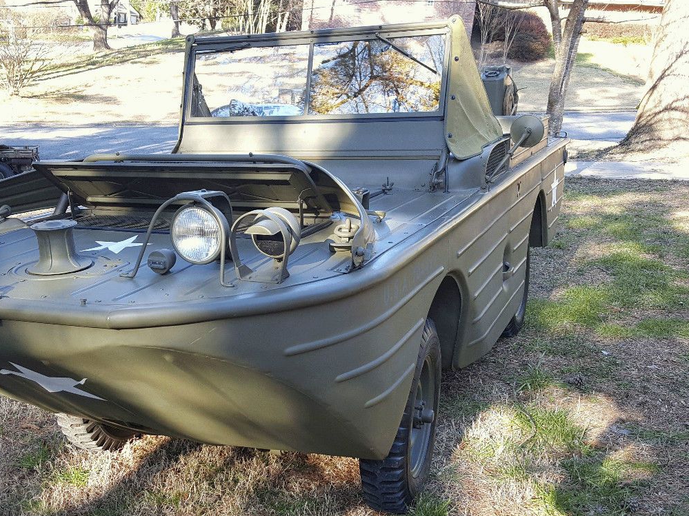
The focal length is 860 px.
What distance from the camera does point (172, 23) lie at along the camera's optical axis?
46.5 meters

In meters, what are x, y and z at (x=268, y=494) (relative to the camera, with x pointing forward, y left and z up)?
(3.45, 0.31, -0.97)

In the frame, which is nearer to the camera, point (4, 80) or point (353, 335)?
point (353, 335)

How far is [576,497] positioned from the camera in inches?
139

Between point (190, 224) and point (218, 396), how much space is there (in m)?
0.52

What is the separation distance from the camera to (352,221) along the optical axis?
274cm

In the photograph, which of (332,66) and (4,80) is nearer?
(332,66)

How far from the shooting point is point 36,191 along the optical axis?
371 cm

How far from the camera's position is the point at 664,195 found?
10302 mm

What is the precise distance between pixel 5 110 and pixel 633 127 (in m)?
16.4

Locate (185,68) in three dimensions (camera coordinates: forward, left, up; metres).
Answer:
(4.77, 0.90, 1.07)

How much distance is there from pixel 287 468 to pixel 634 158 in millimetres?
11301

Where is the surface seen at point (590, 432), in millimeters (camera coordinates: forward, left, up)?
(4155, -1158, -828)

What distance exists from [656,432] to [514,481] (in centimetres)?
95

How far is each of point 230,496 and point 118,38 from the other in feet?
143

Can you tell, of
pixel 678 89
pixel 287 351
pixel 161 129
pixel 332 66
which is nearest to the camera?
pixel 287 351

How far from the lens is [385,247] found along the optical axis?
2.82 meters

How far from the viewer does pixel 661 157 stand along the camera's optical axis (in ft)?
44.5

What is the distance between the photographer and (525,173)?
489cm

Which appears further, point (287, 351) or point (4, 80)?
point (4, 80)

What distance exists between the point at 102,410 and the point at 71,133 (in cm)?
1701

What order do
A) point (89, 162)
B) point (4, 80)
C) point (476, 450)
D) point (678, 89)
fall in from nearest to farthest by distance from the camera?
1. point (89, 162)
2. point (476, 450)
3. point (678, 89)
4. point (4, 80)

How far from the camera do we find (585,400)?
4.52 m
